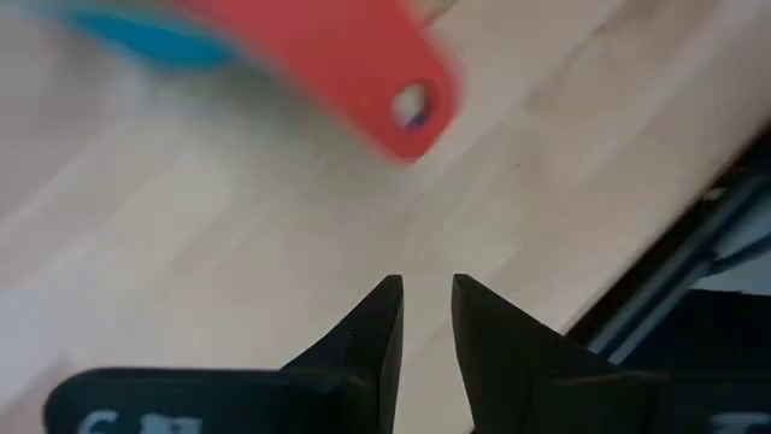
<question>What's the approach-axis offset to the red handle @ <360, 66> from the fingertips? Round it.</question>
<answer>That'd be 0.02 m.</answer>
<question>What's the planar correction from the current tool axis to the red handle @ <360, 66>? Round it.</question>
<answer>To center the red handle @ <360, 66> on the tool axis, the gripper moves 0.02 m to the left and 0.06 m up.</answer>
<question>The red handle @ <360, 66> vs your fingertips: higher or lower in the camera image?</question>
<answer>In the camera image, the red handle @ <360, 66> appears higher than the fingertips.</answer>
